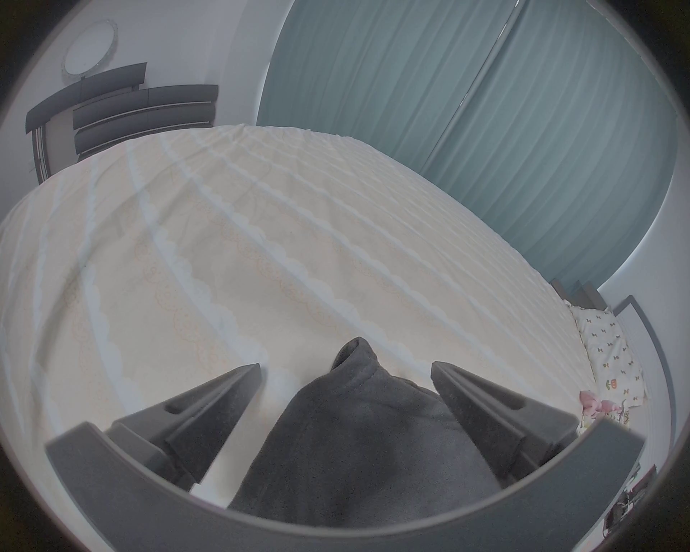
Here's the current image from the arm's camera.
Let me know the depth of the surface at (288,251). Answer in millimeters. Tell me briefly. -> It's roughly 170 mm from the lens.
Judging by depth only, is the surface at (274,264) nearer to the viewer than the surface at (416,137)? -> yep
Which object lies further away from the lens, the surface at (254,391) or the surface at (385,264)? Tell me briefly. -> The surface at (385,264) is more distant.
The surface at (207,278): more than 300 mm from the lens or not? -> nope
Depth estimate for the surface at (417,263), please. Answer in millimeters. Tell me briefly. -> Estimated at 241 mm.
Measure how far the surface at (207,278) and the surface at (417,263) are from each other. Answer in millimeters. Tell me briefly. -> Close to 234 mm.
